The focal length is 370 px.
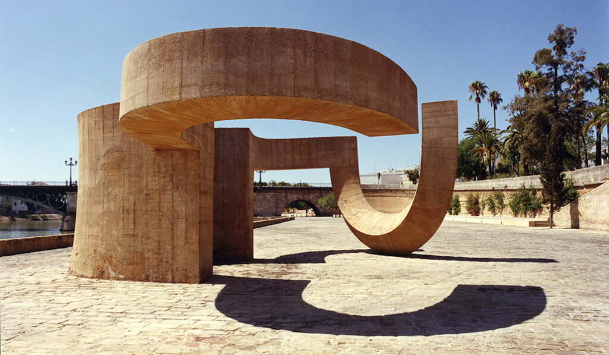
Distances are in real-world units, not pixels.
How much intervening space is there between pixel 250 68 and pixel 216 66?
412 millimetres

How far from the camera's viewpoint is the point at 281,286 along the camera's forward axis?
24.1 feet

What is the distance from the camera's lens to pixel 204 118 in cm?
531

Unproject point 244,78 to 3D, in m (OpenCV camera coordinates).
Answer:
(-0.71, -1.17, 4.37)

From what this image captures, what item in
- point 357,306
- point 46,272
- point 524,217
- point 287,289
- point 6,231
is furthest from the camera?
point 6,231

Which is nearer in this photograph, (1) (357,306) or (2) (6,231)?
(1) (357,306)

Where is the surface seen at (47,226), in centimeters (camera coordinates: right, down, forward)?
(-4225, 803, 6081)

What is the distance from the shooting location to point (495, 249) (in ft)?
42.5

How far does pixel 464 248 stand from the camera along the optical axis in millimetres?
13430

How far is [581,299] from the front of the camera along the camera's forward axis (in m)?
6.30

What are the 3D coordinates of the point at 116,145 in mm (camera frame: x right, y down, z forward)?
(-4148, -695, 8141)

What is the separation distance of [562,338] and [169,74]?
19.1 ft

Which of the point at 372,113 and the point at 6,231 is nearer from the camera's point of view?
the point at 372,113

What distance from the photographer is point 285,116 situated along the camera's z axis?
5344 millimetres

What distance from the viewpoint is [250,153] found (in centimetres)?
1102

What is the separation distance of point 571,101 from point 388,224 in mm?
31843

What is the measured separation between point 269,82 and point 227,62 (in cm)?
57

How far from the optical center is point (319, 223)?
32.6 metres

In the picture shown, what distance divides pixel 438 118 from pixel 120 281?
829 cm

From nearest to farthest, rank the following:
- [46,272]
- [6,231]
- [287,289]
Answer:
[287,289]
[46,272]
[6,231]

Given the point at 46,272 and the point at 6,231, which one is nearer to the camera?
the point at 46,272

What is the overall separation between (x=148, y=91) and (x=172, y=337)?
3090mm

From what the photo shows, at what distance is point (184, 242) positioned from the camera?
25.1 feet
